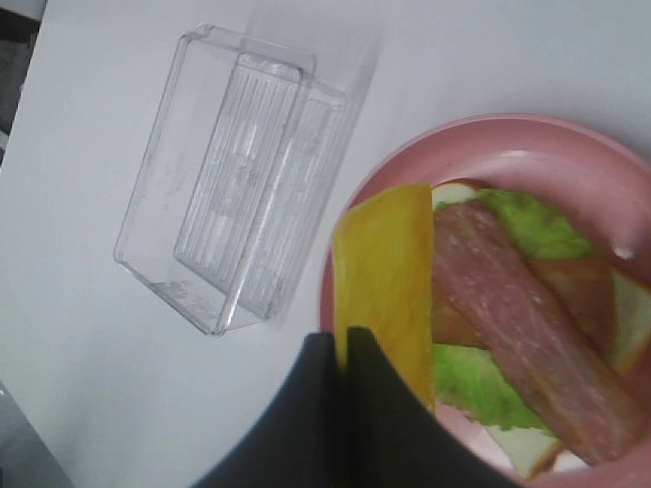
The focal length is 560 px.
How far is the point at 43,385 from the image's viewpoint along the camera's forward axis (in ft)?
1.938

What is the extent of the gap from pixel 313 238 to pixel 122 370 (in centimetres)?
24.2

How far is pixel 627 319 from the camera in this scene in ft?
0.803

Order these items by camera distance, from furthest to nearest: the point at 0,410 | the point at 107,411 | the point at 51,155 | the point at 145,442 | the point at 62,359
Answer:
the point at 0,410 > the point at 51,155 > the point at 62,359 > the point at 107,411 > the point at 145,442

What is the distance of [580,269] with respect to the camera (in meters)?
0.248

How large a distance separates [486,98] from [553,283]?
0.117 meters

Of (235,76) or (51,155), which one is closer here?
(235,76)

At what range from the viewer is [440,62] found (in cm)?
33.2

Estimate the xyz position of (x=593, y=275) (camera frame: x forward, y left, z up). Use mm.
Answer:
(244, -116, -13)

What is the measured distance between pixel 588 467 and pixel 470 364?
0.069 m

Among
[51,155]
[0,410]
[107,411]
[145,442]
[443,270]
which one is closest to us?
[443,270]

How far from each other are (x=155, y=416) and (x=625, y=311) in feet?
1.227

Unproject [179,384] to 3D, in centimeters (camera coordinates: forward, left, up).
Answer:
(46.0, 11.8, -11.3)

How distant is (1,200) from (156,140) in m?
0.357

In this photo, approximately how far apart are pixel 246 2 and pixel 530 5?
0.744 feet

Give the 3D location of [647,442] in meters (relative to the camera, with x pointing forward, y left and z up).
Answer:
(0.251, -0.141, -0.087)

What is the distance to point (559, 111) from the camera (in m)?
0.291

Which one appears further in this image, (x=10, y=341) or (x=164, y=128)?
(x=10, y=341)

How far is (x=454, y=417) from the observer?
307 mm

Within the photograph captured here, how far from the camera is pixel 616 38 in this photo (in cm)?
27.5

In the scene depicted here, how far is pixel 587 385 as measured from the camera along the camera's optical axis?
0.242m

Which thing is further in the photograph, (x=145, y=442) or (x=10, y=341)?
(x=10, y=341)

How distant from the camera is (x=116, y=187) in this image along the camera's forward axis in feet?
1.751
